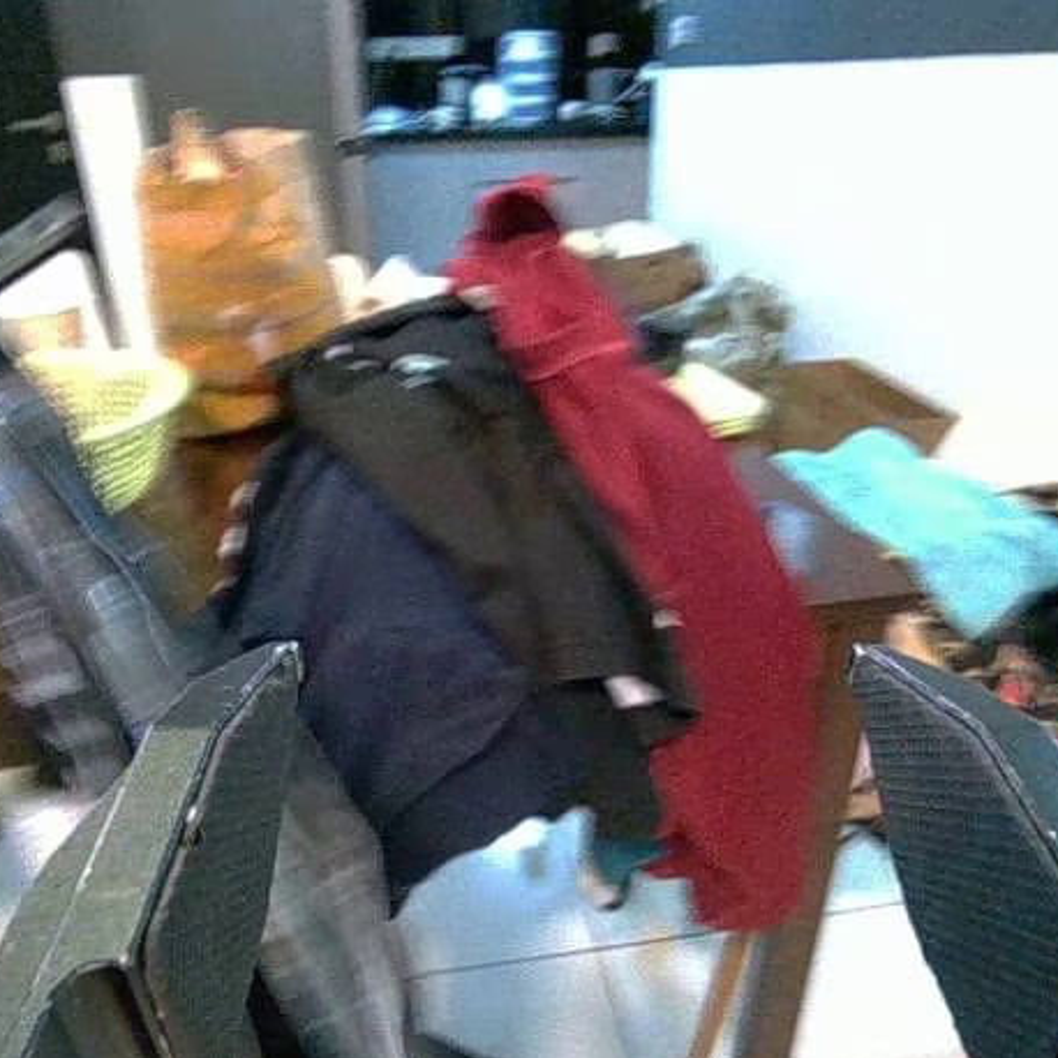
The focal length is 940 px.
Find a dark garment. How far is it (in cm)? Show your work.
Position in the image: (412, 391)
Edge pixels: (352, 325), (694, 704)
Size in the image = √((694 - 352)² + (704 - 325)²) = 510 px
Actual size ≈ 32.9 cm
Depth = focal length · actual size / size in the image = 940 · 32.9 / 510 = 60.6 cm
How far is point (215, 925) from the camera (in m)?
0.080
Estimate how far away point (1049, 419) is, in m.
0.969
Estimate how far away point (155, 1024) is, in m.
0.070
